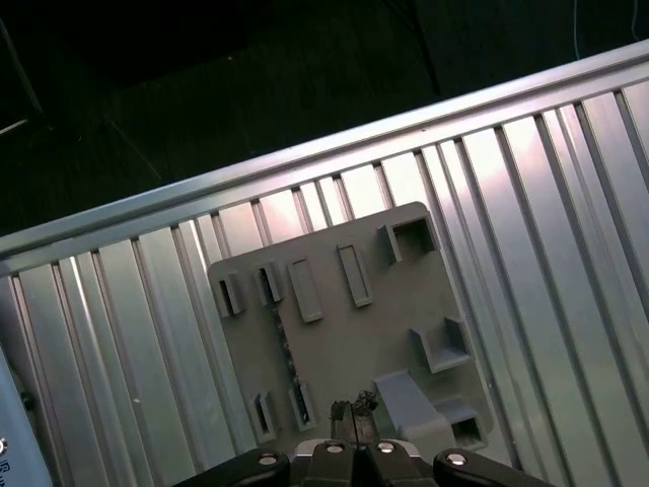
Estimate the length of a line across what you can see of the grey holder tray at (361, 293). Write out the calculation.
Actual size ≈ 20.0 cm
Edges: (242, 387), (460, 321)
Apparent size = √((460 - 242)² + (387 - 321)²) = 228 px
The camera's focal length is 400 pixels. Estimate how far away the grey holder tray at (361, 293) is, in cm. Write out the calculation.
Distance = focal length × actual size / apparent size = 400 × 20.0 / 228 = 35.1 cm
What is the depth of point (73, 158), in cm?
118.3
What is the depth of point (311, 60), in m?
1.182
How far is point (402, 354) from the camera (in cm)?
35.9
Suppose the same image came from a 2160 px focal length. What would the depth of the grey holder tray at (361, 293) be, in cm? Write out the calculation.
Distance = focal length × actual size / apparent size = 2160 × 20.0 / 228 = 189.5 cm
